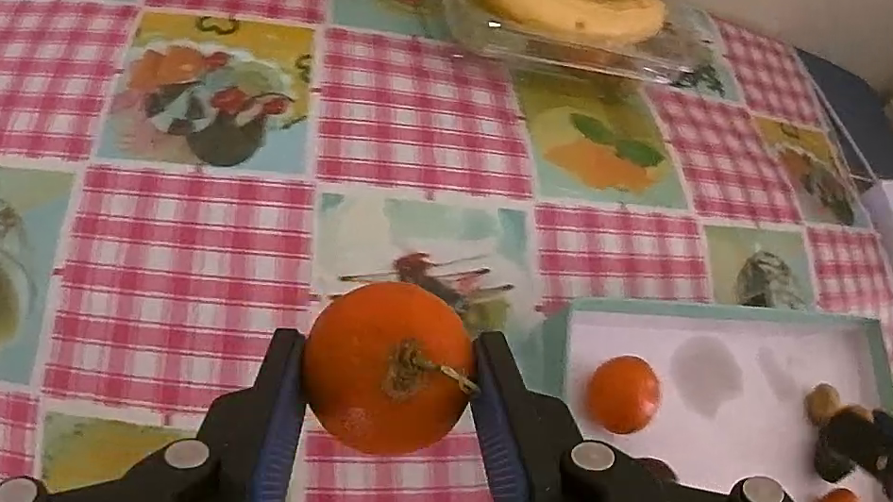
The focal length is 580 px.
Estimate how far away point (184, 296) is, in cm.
25.9
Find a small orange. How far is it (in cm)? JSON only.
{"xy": [390, 356], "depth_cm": 10.4}
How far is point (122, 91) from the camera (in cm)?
30.3
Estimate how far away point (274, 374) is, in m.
0.10
